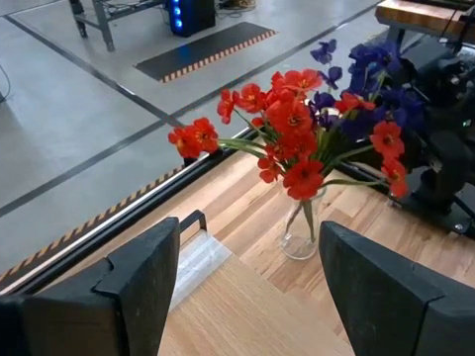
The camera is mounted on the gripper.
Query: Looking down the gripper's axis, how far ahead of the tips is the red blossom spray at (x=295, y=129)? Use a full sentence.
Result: The forward distance from the fingertips along the approach axis to the red blossom spray at (x=295, y=129) is 8.1 in.
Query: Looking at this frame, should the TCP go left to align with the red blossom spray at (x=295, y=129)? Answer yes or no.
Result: no
